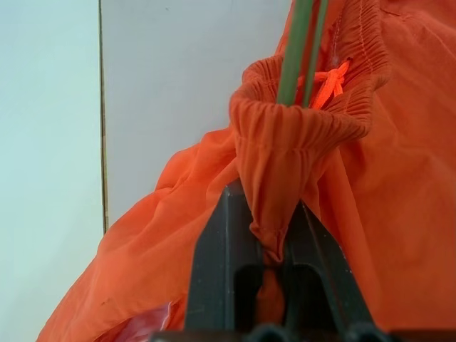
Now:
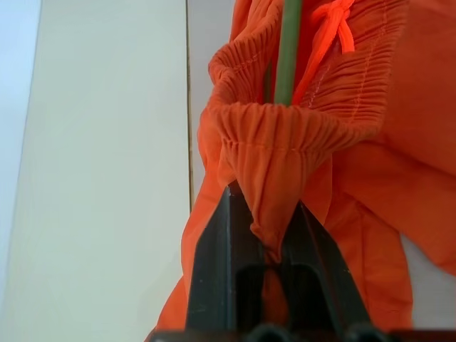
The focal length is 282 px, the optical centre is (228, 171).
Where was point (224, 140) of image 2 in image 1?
moved
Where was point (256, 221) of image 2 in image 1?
on the gripper
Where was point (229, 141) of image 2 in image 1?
moved
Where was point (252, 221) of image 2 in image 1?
on the gripper
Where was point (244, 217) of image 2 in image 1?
on the gripper
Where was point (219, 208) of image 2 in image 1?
on the gripper
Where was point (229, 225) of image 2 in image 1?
on the gripper
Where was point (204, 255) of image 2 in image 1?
on the gripper
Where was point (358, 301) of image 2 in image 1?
on the gripper
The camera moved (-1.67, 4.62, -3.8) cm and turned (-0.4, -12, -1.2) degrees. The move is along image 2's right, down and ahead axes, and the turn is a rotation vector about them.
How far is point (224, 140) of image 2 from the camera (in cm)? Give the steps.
In image 1: it moved, so can't triangulate
Depth by eye ≈ 6.4 cm
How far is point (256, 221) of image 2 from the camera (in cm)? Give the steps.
In image 1: it moves with the camera, so can't triangulate
Depth by eye ≈ 6.4 cm
